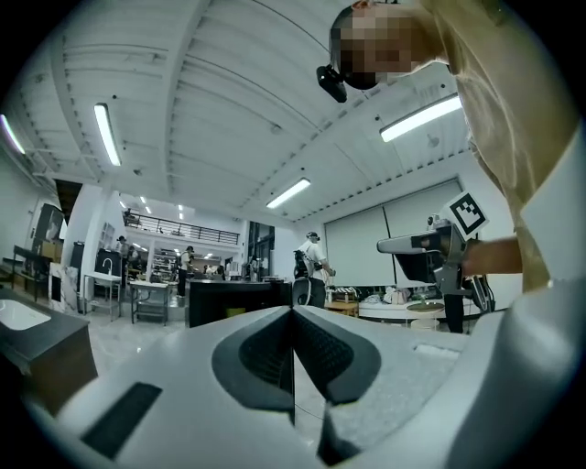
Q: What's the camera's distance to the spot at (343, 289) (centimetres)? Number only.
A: 288.5
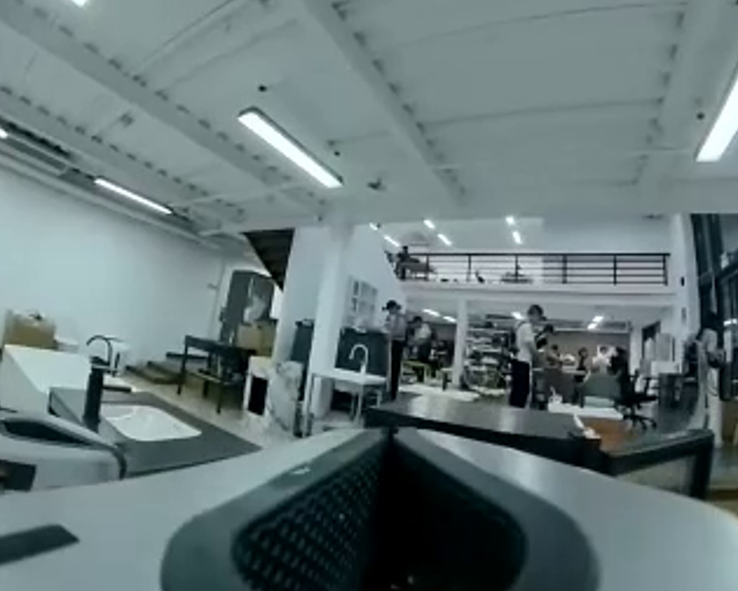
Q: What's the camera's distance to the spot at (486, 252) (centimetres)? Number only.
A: 459.7
